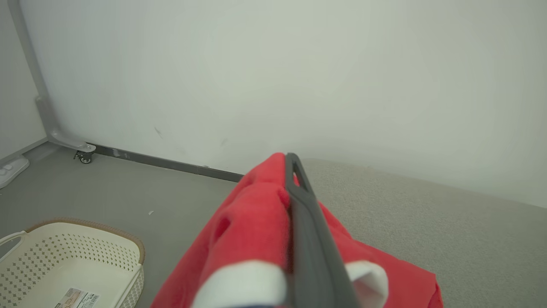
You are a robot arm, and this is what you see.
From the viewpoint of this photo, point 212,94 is 685 mm away.
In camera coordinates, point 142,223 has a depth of 659 mm.
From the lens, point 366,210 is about 375 mm away.
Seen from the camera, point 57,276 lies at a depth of 484 mm.
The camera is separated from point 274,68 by 619 mm.
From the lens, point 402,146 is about 704 mm away.
